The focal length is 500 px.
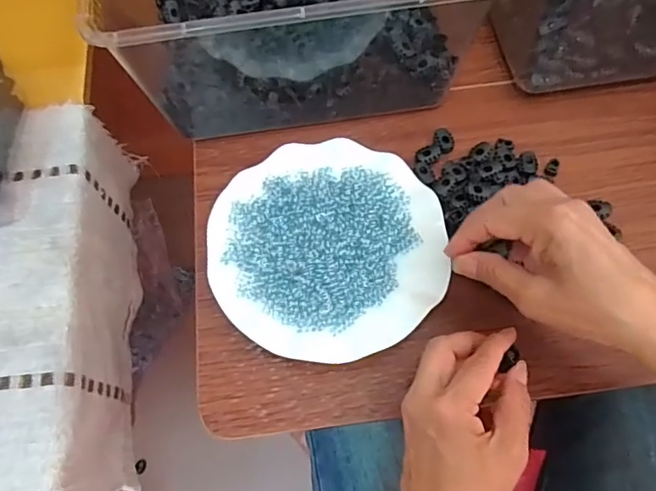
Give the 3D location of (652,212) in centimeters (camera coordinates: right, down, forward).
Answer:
(26.9, -2.7, 41.4)

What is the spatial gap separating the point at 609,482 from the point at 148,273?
26.85 inches

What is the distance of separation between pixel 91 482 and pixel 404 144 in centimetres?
40.1

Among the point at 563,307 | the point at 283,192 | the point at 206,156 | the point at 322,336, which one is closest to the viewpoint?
the point at 563,307

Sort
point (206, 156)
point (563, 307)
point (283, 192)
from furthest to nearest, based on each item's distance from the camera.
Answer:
point (206, 156)
point (283, 192)
point (563, 307)

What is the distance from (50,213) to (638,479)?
1.927ft

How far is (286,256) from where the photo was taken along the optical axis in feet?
1.274

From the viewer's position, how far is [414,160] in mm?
436

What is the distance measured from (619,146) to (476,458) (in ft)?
1.007

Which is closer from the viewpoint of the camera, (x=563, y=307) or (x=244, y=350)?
(x=563, y=307)

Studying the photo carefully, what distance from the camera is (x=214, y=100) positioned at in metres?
0.419

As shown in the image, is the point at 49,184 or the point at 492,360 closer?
the point at 492,360

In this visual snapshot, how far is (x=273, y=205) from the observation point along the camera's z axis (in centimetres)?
40.7

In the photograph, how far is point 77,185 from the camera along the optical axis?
47.4cm

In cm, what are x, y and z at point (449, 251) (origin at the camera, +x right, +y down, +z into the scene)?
(8.6, 0.4, 35.2)

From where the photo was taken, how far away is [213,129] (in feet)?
1.448

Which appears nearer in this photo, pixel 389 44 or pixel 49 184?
pixel 389 44

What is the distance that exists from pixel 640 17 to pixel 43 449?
59.6 cm

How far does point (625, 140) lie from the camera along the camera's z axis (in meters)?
0.442

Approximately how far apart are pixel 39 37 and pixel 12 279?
0.866ft

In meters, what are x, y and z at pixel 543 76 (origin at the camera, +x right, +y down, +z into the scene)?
(0.192, -0.151, 0.445)

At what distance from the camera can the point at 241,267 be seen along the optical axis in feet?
1.276

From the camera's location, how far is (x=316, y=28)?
1.540 ft
